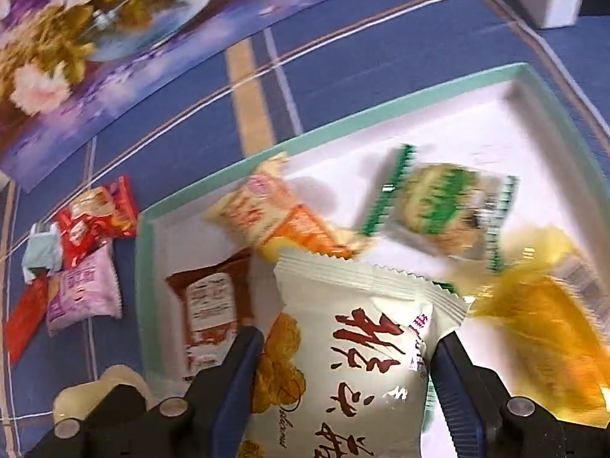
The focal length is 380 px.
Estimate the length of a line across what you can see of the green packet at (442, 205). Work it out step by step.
Actual size ~ 7.5 cm
Edge pixels: (378, 187), (503, 223)
Size in the image = sqrt((503 - 378)**2 + (223 - 187)**2) = 130 px
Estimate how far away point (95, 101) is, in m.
0.338
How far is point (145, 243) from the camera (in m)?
0.255
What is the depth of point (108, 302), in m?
0.256
